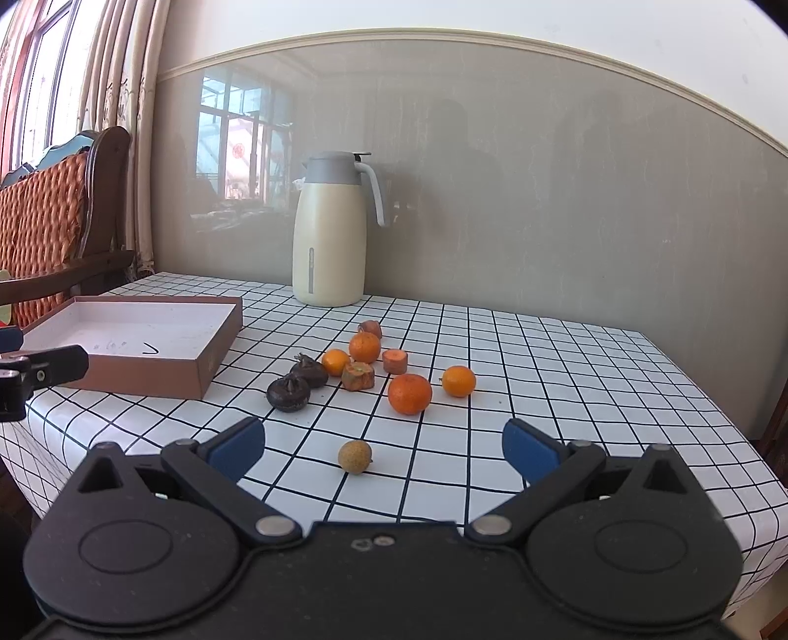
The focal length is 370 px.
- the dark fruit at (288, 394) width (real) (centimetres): 4.2
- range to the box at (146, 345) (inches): 17.2
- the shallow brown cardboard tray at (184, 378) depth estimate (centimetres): 33.2
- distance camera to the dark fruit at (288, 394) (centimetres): 33.7
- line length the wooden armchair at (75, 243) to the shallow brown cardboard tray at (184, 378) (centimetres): 70.0
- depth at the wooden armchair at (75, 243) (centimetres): 64.7
